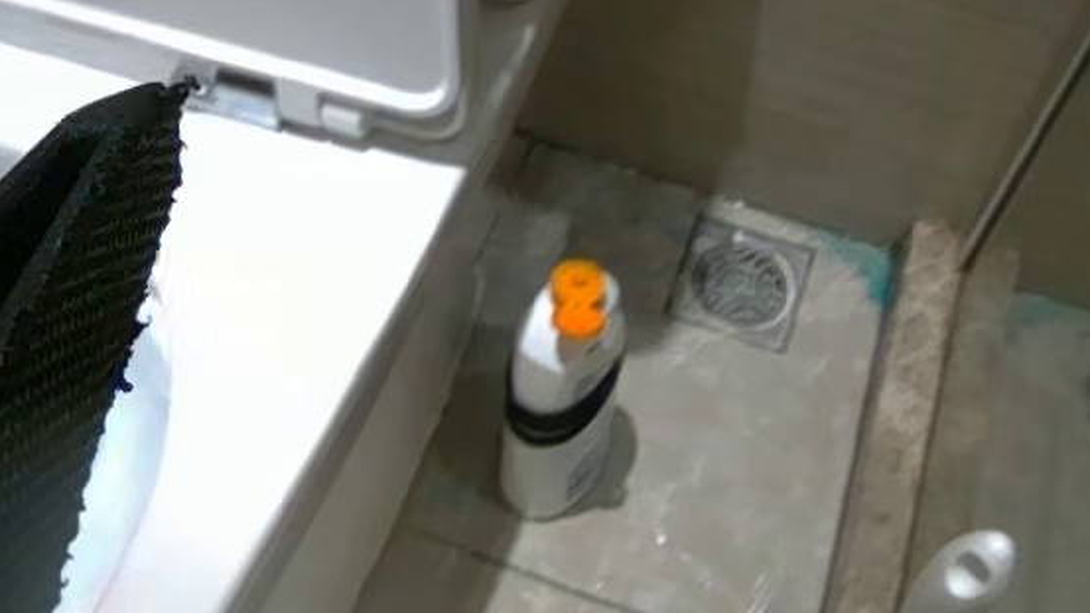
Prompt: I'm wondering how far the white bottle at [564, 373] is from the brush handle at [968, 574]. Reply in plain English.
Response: 0.306 metres

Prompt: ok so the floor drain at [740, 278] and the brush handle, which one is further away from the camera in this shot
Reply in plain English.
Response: The floor drain, I'd say.

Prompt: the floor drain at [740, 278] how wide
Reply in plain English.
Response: That'd be about 0.096 metres.

